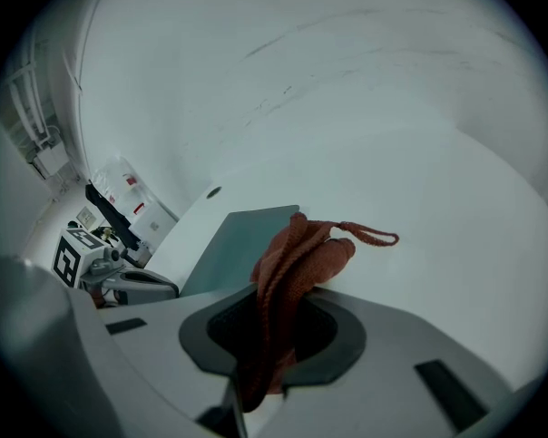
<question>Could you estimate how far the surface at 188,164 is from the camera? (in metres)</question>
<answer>0.556 metres</answer>
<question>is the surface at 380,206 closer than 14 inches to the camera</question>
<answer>yes</answer>
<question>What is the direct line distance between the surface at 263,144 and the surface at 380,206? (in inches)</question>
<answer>14.7 inches</answer>
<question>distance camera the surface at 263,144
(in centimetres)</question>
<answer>39.8 centimetres</answer>
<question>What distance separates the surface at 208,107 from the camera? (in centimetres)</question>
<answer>34.6 centimetres</answer>
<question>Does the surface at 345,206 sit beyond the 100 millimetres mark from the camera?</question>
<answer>yes</answer>
